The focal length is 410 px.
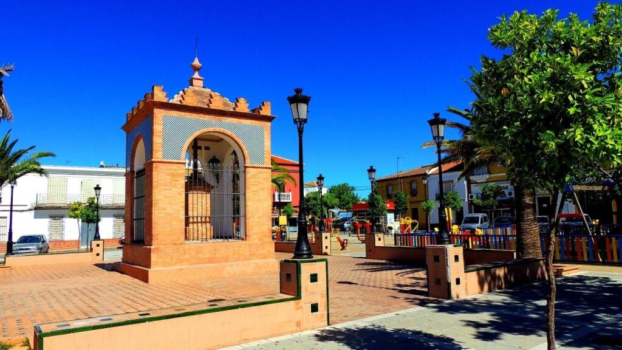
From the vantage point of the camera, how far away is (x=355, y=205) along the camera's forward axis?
4388 centimetres

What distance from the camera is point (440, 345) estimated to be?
16.8 ft

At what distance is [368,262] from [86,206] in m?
24.0

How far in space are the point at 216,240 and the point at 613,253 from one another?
11658mm

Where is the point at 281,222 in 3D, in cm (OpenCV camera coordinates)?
(-203, 329, 2820)

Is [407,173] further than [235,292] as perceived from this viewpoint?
Yes

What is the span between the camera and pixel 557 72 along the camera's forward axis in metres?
3.41

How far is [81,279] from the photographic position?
41.4 feet

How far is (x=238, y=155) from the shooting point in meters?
13.7

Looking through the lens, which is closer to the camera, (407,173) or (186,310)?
(186,310)

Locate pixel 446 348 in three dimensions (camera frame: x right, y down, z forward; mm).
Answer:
(1657, 2126, 5016)

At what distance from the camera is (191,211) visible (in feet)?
48.0

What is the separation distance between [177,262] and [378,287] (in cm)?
580

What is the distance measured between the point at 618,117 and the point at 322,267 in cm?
434

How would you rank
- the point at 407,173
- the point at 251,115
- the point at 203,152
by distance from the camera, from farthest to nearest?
1. the point at 407,173
2. the point at 203,152
3. the point at 251,115

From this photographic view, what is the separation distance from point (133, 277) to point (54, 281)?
240 cm

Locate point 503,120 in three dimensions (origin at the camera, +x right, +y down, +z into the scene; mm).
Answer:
(1761, -502, 3736)

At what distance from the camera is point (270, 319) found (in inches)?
226

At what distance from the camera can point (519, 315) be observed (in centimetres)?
668

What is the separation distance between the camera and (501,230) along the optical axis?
1875cm

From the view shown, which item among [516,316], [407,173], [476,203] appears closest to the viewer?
[516,316]

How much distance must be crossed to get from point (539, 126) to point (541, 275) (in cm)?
829

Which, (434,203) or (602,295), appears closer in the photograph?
(602,295)
